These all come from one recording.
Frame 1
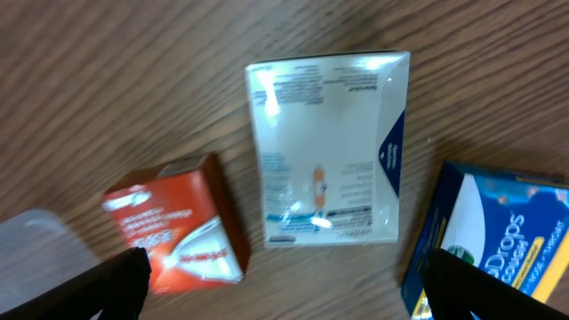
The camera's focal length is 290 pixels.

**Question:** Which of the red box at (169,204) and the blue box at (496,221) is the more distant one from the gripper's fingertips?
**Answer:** blue box

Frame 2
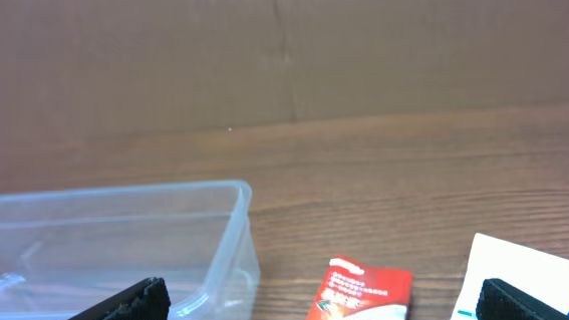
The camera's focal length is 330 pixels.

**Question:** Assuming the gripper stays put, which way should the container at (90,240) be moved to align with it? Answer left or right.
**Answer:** right

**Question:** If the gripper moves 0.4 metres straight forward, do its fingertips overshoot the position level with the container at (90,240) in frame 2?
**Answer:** yes

